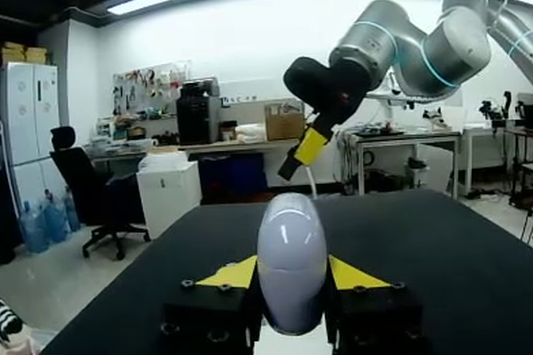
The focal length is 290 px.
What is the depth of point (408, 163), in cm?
300.9
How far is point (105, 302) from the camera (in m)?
0.304
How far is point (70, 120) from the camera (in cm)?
262.7
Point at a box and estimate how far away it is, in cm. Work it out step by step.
Location: (284, 120)
Edge pixels: (265, 120), (305, 120)
Span in pixels = 305 - 265 = 40 px
Physical span ≈ 35.1 cm
Distance = focal length × physical span / span in pixels = 290 × 35.1 / 40 = 254.5 cm
